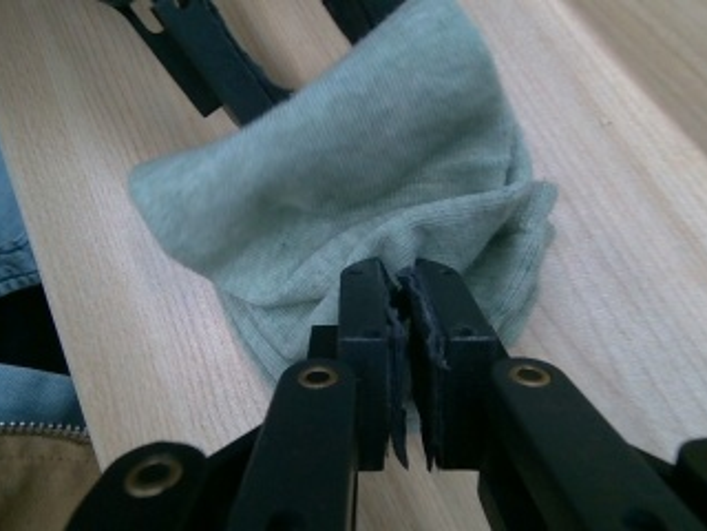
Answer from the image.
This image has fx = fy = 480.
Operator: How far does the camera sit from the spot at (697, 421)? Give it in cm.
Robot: 10.9 cm
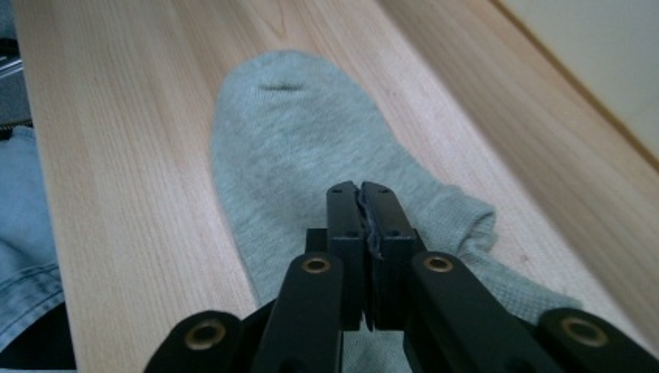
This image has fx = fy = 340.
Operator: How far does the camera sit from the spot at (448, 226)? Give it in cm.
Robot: 10.2 cm
